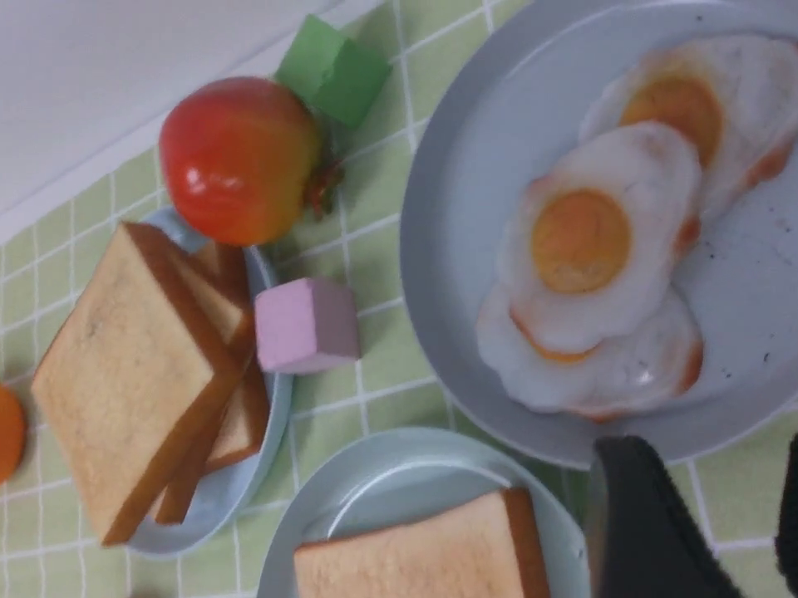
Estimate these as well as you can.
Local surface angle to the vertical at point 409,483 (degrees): 85°
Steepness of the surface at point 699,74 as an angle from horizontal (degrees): 7°
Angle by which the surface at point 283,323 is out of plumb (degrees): 85°
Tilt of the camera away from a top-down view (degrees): 39°
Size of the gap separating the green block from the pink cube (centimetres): 8.1 cm
